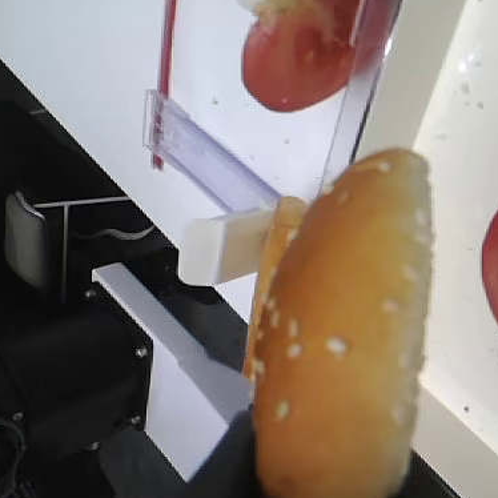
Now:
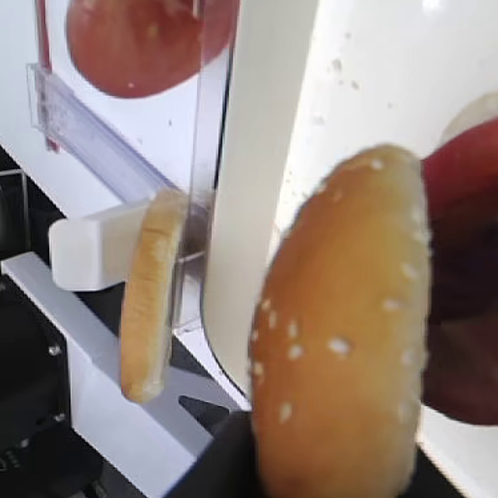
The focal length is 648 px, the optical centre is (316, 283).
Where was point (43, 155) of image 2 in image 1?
[147, 174]
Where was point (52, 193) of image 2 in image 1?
[149, 210]
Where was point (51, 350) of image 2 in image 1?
[138, 352]
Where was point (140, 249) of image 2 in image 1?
[276, 241]
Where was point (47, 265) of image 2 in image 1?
[135, 275]
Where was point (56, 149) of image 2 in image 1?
[161, 167]
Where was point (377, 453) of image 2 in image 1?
moved
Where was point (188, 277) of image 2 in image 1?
hidden
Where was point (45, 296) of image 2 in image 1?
[134, 302]
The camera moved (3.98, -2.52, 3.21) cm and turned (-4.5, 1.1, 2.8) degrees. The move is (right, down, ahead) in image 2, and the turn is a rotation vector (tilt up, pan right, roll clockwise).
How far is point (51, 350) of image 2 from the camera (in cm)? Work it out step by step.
In image 1: (138, 352)
Lens distortion: small
With the camera's turn undone = (138, 352) rotated by (4.5, -1.1, -2.8) degrees = (128, 310)
Disparity in x = 128 - 51 = 77 px
Pixels from centre = 128 - 316 = -188 px
Depth = (focal length × move right - pixels from centre × move ahead) / disparity = (648 × 3.98 - (-188) × 3.21) / 77 = (2579.04 - (-603.48)) / 77 = 3182.52 / 77 = 41.3 cm
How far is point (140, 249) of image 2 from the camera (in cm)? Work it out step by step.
In image 1: (276, 241)
Lens distortion: small
With the camera's turn undone = (276, 241) rotated by (4.5, -1.1, -2.8) degrees = (260, 192)
Disparity in x = 260 - 140 = 120 px
Pixels from centre = 260 - 316 = -56 px
Depth = (focal length × move right - pixels from centre × move ahead) / disparity = (648 × 3.98 - (-56) × 3.21) / 120 = (2579.04 - (-179.76)) / 120 = 2758.8 / 120 = 23.0 cm
